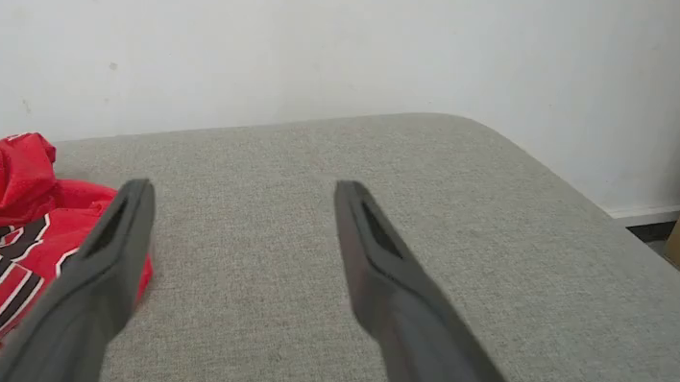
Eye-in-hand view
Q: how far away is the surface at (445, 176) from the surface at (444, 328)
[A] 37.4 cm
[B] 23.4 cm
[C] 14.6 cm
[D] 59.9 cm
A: [A]
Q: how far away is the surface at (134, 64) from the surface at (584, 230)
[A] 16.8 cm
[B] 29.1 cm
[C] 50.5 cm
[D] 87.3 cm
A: [C]
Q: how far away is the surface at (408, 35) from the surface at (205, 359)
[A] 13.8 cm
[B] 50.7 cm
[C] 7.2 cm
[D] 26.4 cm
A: [B]
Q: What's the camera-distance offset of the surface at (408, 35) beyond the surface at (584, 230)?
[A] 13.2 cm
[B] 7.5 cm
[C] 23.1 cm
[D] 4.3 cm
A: [C]
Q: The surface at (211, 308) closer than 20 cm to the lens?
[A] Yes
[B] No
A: [B]
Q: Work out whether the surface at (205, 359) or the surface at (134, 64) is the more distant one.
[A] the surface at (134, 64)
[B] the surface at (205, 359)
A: [A]
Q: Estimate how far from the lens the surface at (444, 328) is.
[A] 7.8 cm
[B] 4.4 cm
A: [A]
